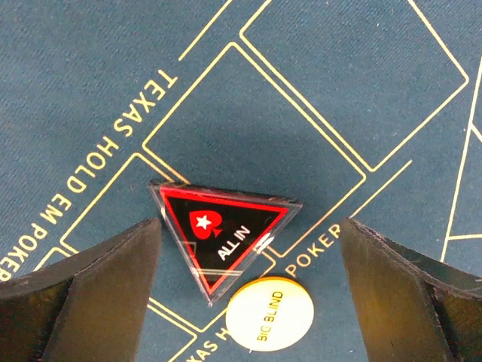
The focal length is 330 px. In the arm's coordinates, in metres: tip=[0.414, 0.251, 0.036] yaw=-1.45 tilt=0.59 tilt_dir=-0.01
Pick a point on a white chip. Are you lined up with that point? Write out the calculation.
White chip: pixel (269, 309)
Spot straight below the gripper: (246, 236)
Gap right in the picture: about 0.012 m
Gap up in the picture: about -0.047 m
Picture right, in the arm's axes = (cos(yaw), sin(yaw)) = (cos(-1.45), sin(-1.45)) = (0.121, -0.993)
Picture up, in the arm's axes = (-sin(yaw), cos(yaw)) = (0.993, 0.121)
Move = gap right * picture right + gap up * picture up = 0.012 * (0.121, -0.993) + (-0.047) * (0.993, 0.121) = (-0.045, -0.018) m
Target = tip + move = (0.414, 0.251) + (-0.045, -0.018) = (0.369, 0.233) m
Distance to move = sqrt((-0.045)^2 + (-0.018)^2) = 0.048 m
Lined up (within 0.02 m)? 0.048 >= 0.02, so no
